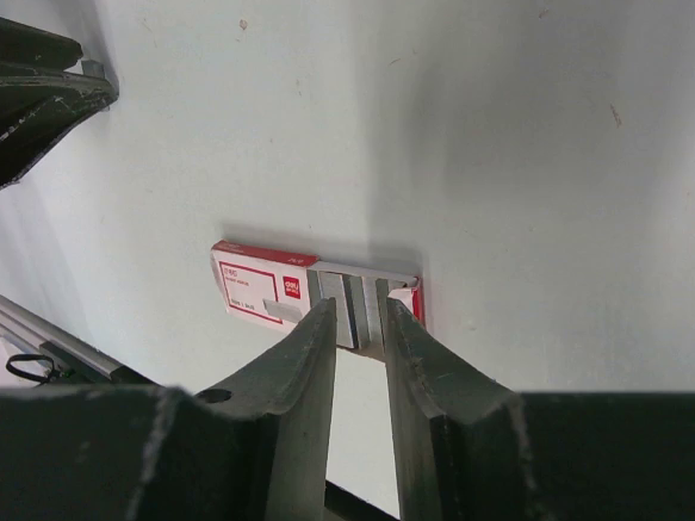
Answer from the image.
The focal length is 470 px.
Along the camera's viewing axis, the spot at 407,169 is 16.4cm out.
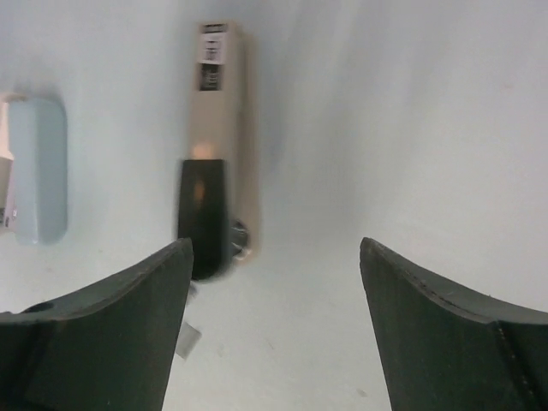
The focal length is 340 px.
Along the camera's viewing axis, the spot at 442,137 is 20.3cm out.
